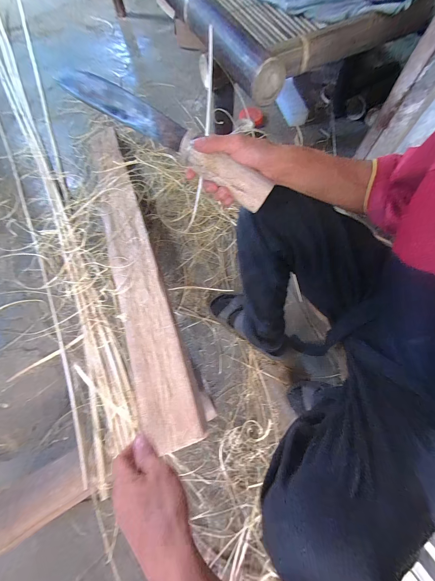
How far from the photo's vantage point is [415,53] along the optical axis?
478 mm

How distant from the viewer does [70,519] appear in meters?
0.488

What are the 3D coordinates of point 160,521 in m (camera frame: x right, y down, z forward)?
(-0.046, 0.189, 0.184)

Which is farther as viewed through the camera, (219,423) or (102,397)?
(219,423)

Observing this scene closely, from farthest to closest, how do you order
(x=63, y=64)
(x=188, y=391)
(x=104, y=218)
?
(x=63, y=64) > (x=104, y=218) > (x=188, y=391)

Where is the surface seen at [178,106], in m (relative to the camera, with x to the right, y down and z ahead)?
(-0.169, -0.799, 0.976)

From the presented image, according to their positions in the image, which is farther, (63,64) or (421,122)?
(63,64)

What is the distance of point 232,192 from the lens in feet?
0.988

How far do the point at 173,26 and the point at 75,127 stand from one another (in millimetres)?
710

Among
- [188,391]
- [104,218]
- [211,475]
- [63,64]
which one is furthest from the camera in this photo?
[63,64]

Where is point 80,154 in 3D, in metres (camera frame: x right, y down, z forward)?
(-0.540, -0.535, 0.887)

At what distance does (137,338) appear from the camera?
51.8 centimetres

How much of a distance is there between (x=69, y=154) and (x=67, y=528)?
1.159 m

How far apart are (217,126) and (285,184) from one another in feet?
1.885

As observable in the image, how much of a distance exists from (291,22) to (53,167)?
0.907 metres

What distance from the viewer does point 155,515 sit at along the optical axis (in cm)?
18.7

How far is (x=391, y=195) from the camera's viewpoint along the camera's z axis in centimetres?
29.9

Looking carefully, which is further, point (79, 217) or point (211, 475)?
point (79, 217)

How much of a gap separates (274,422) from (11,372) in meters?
0.713

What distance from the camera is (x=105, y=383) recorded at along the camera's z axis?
51.7cm

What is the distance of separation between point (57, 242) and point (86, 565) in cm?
80.5

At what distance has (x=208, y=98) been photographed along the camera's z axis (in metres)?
0.661

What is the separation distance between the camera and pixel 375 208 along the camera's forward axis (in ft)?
1.089
